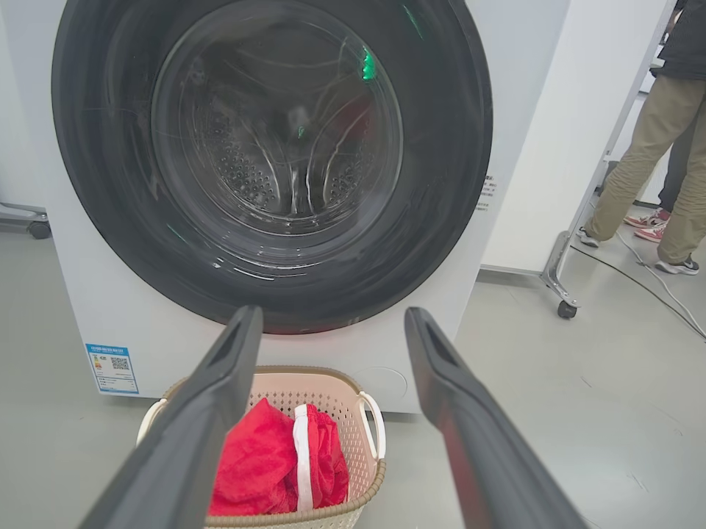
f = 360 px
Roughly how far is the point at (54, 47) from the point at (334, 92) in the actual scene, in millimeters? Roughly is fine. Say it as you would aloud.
Two hundred seventy-eight millimetres.
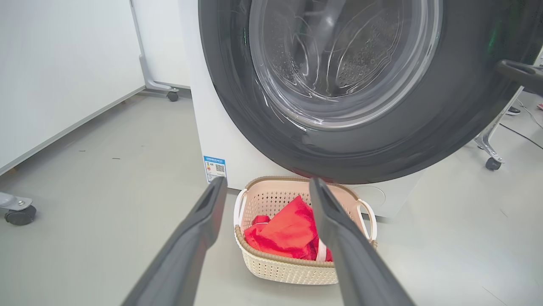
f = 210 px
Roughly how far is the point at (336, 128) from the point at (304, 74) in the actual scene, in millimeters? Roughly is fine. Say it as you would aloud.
One hundred thirty-four millimetres.
